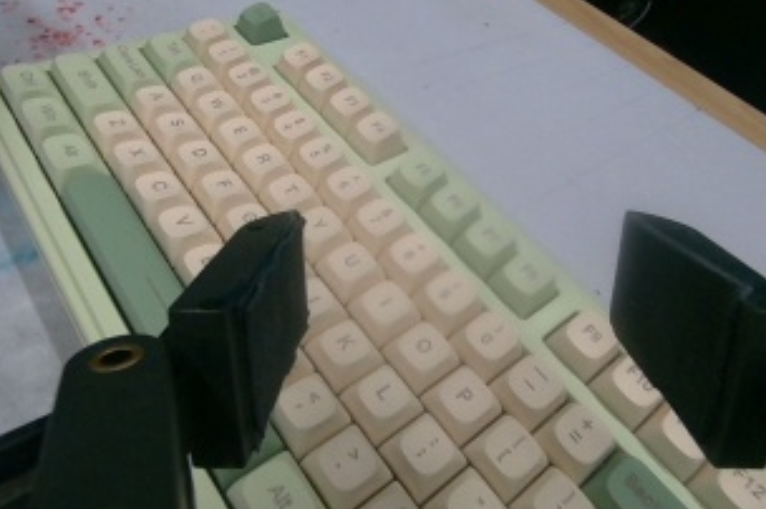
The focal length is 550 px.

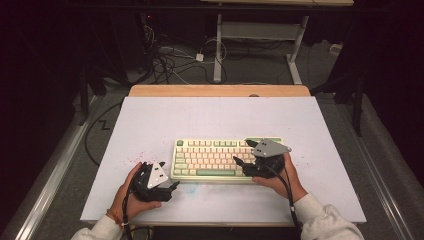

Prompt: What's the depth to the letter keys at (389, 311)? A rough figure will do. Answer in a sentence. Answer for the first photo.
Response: The image puts the letter keys at (389, 311) at a depth of 7 in.

